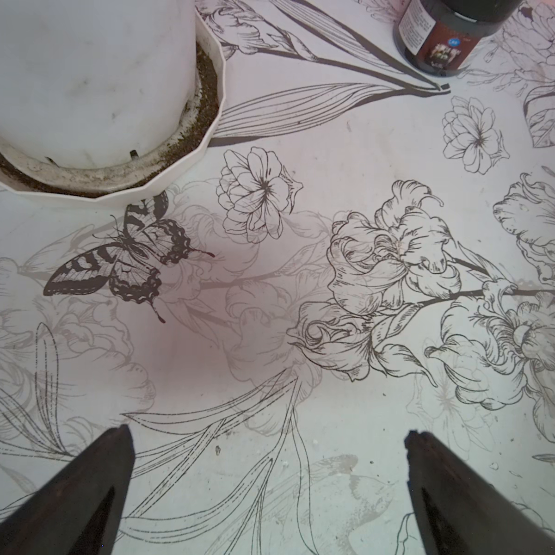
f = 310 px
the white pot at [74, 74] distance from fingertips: 6in
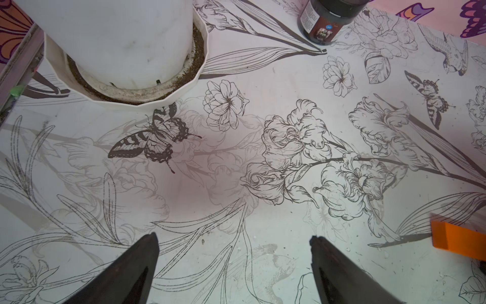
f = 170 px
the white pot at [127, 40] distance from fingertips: 6in
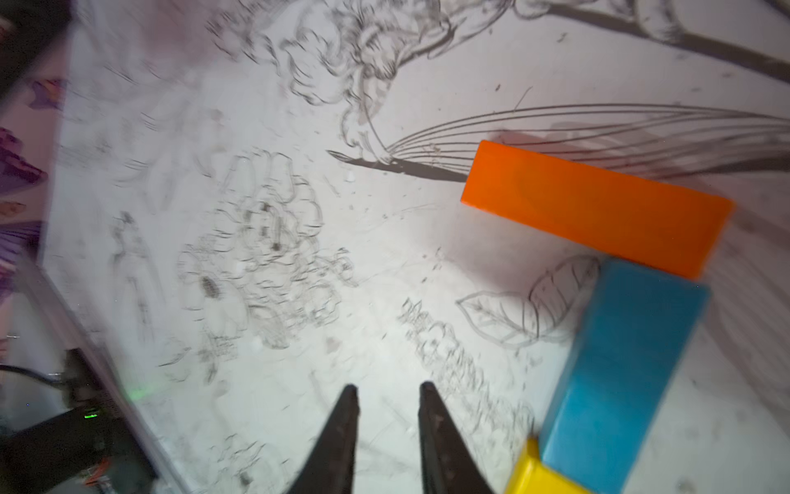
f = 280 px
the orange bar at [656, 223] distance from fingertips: 4in
